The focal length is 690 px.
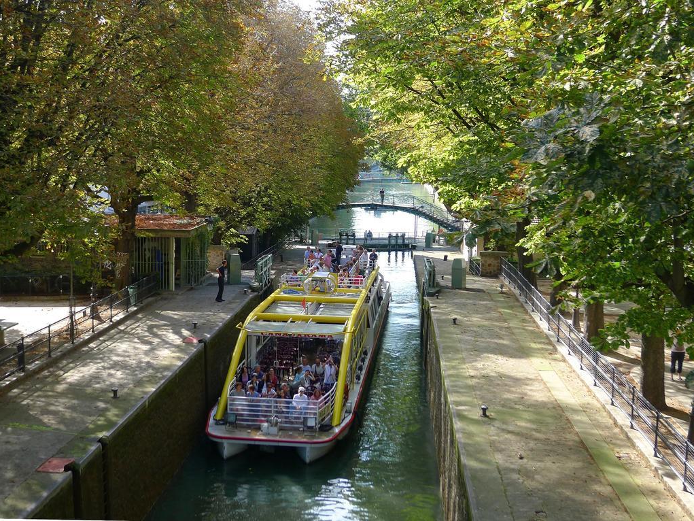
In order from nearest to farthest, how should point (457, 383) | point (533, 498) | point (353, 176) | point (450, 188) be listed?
point (533, 498) < point (457, 383) < point (450, 188) < point (353, 176)

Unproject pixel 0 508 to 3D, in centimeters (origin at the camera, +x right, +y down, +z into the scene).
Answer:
(-505, 361, 1008)

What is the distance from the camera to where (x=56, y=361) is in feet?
57.4

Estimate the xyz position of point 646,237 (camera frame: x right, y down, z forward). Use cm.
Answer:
(434, -34, 1005)

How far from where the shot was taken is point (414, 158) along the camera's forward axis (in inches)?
1146

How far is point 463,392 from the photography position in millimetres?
15681

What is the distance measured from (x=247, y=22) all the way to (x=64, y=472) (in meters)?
31.4

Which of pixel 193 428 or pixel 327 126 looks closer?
pixel 193 428

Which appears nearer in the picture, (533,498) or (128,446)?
(533,498)

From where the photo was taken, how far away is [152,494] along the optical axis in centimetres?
1480

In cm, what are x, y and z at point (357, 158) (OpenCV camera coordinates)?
(85, -800, 5409)

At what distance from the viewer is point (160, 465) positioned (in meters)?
15.4

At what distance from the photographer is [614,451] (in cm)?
1237

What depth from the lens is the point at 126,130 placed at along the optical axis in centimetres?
1772

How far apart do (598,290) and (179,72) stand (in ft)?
41.0

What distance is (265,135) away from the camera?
3475cm

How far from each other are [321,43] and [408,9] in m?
3.13

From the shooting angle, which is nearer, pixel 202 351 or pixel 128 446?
pixel 128 446

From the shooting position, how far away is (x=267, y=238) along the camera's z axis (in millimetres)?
44404

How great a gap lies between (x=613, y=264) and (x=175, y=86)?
13030 mm

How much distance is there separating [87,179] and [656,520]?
13356mm

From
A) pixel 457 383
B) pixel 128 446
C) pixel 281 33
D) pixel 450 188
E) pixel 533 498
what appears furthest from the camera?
pixel 281 33

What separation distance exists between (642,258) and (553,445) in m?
4.42
